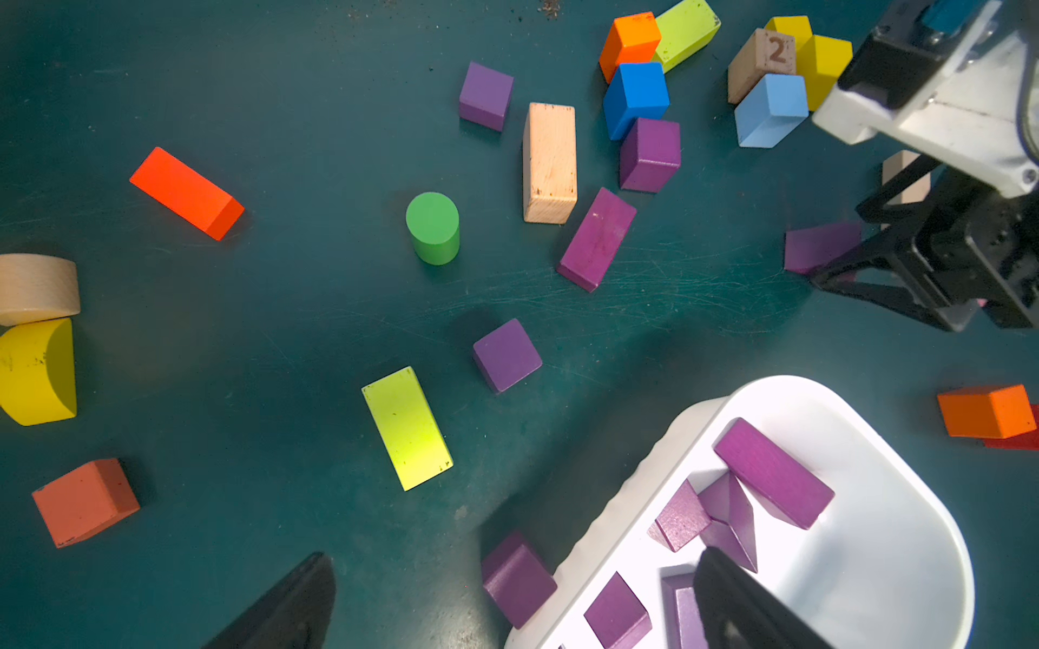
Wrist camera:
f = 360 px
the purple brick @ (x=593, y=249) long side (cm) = 6.0
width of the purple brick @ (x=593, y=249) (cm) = 2.8
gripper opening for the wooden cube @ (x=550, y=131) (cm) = 3.2
